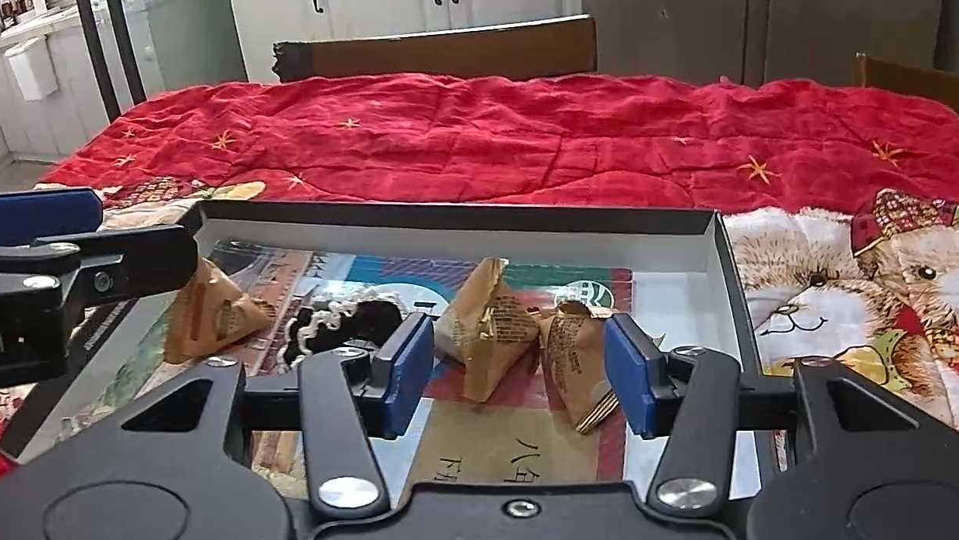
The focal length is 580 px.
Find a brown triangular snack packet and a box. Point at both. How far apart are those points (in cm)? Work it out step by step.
Brown triangular snack packet: at (487, 328), depth ≈ 23.4 cm
Box: at (685, 279), depth ≈ 29.4 cm
Offset in the image plane ≈ 10.1 cm
Depth offset = 29.4 - 23.4 = 6.0 cm
Total distance = √(offset in the image plane² + depth offset²) = √(10.1² + 6.0²) = 11.7 cm
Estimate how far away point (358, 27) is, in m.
1.87
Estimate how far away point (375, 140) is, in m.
0.47
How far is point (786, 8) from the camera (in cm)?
120.0
